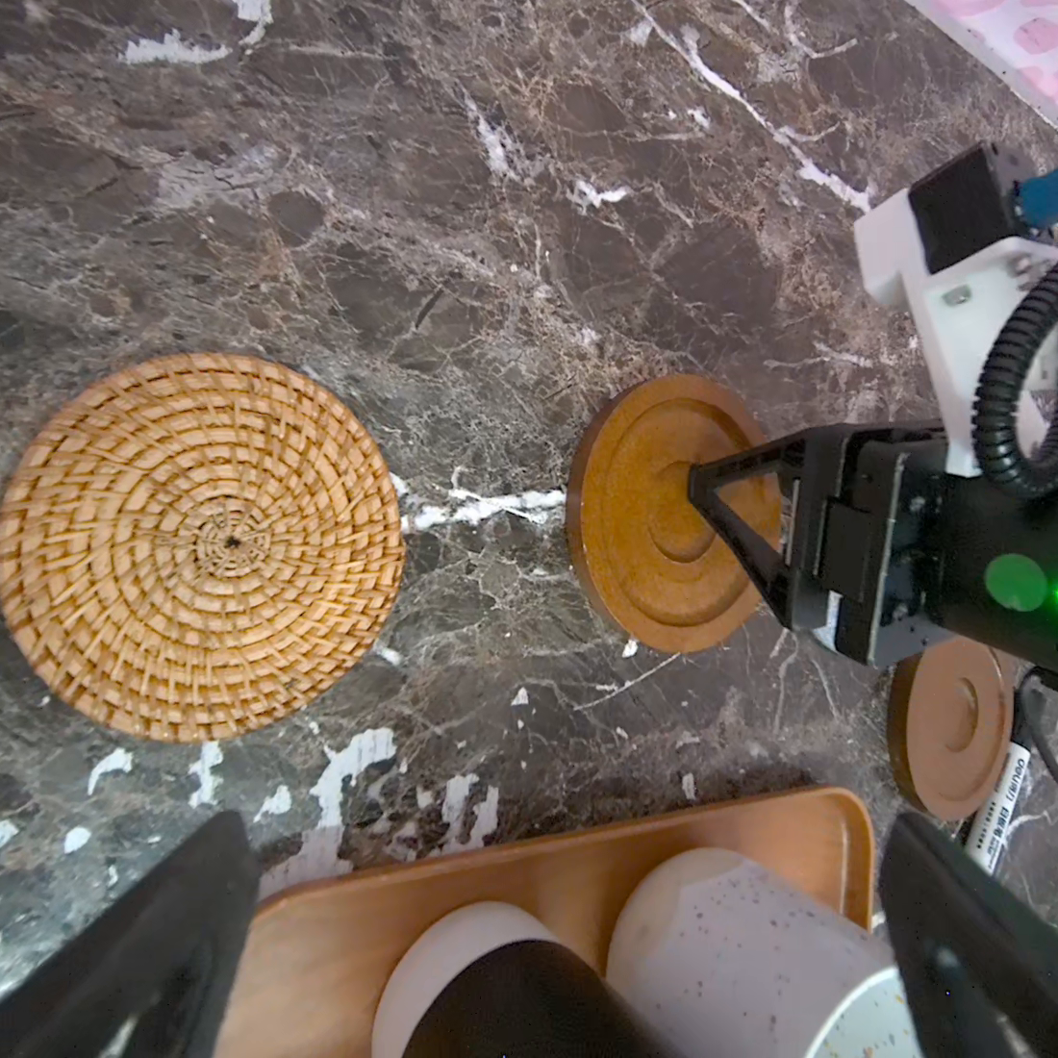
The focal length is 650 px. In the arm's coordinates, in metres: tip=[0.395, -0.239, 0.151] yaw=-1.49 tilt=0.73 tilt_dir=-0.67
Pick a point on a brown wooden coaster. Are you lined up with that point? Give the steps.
Brown wooden coaster: at (658, 574)
Where the gripper would land if lowered vertically: (346, 663)
Offset right in the picture ≈ 0.123 m
Offset up in the picture ≈ 0.021 m
Picture right, in the arm's axes = (cos(yaw), sin(yaw)) = (cos(-1.49), sin(-1.49)) = (0.081, -0.997)
Picture up, in the arm's axes = (-sin(yaw), cos(yaw)) = (0.997, 0.081)
Move = offset right * picture right + offset up * picture up = 0.123 * (0.081, -0.997) + 0.021 * (0.997, 0.081) = (0.031, -0.121) m
New position = tip + move = (0.395, -0.239) + (0.031, -0.121) = (0.426, -0.360) m
Distance to move = sqrt(0.031^2 + (-0.121)^2) = 0.125 m
Lined up (within 0.02 m)? 0.125 >= 0.02, so no
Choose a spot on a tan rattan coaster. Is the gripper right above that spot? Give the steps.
Tan rattan coaster: at (196, 531)
Where the gripper would land if lowered vertically: (346, 663)
Offset right in the picture ≈ -0.043 m
Offset up in the picture ≈ 0.041 m
Picture right, in the arm's axes = (cos(yaw), sin(yaw)) = (cos(-1.49), sin(-1.49)) = (0.081, -0.997)
Picture up, in the arm's axes = (-sin(yaw), cos(yaw)) = (0.997, 0.081)
Move = offset right * picture right + offset up * picture up = -0.043 * (0.081, -0.997) + 0.041 * (0.997, 0.081) = (0.037, 0.046) m
New position = tip + move = (0.395, -0.239) + (0.037, 0.046) = (0.432, -0.193) m
Distance to move = sqrt(0.037^2 + 0.046^2) = 0.059 m
Lined up (within 0.02 m)? 0.059 >= 0.02, so no
